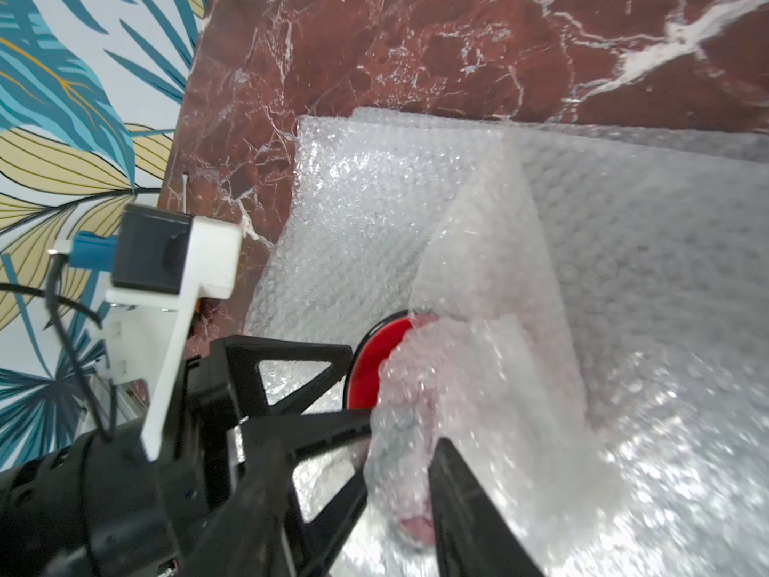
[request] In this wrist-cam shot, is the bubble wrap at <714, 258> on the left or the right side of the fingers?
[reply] Right.
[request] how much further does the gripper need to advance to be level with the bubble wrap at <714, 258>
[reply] 8.9 cm.
